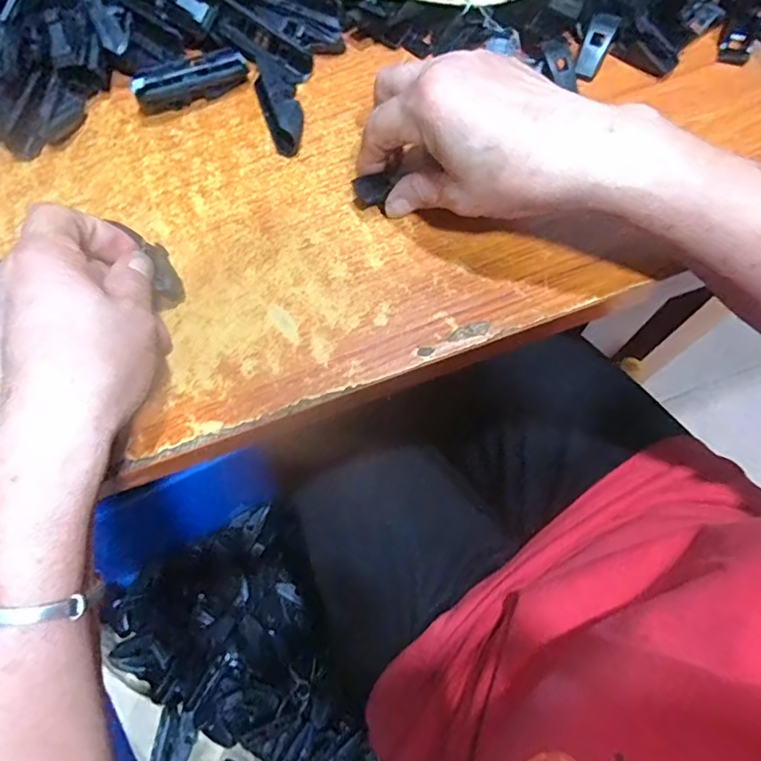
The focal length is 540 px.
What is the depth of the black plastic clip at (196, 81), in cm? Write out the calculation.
Endpoints: (135, 98), (247, 64)
Physical size: about 7.6 cm
Apparent size = sqrt((247 - 135)^2 + (98 - 64)^2) = 117 px
Distance = focal length * physical size / apparent size = 540 * 7.6 / 117 = 35.1 cm
